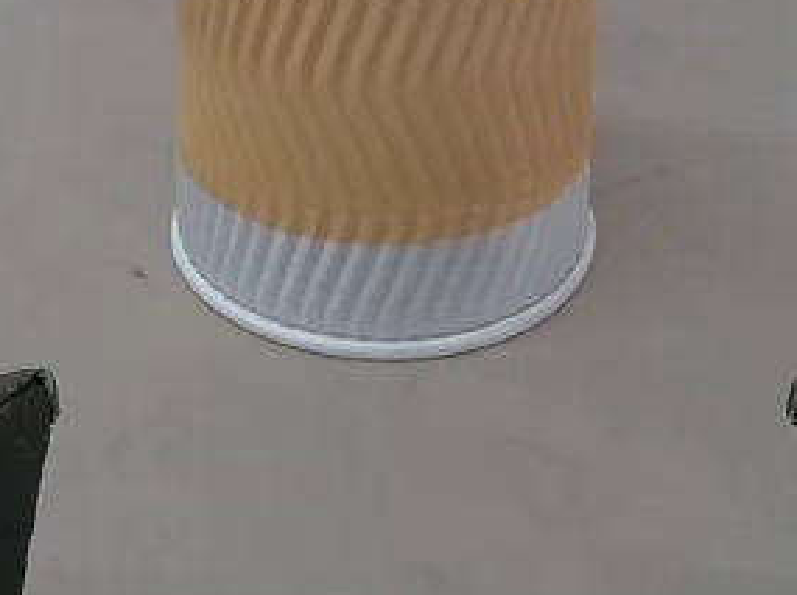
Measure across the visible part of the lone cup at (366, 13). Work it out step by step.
True span ≈ 6.2 cm
Endpoints: (177, 11), (597, 16)
Apparent span = √((597 − 177)² + (16 − 11)²) = 420 px
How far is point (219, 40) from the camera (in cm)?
15.8
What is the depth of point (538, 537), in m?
0.14
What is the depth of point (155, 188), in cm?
20.6
